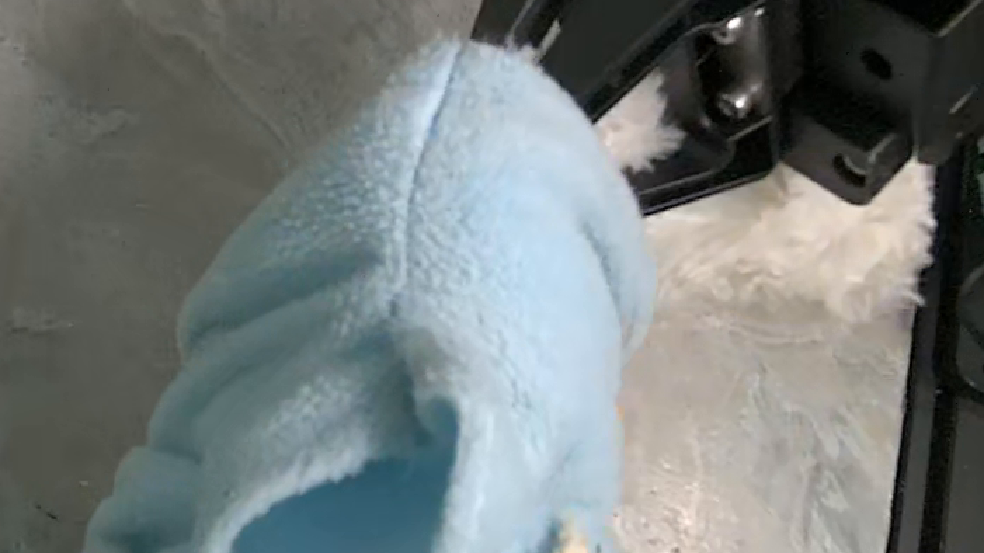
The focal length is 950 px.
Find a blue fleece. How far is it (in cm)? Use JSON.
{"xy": [371, 461], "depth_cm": 13.1}
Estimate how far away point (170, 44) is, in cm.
38.5
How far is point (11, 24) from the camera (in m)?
0.375
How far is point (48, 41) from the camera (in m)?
0.375
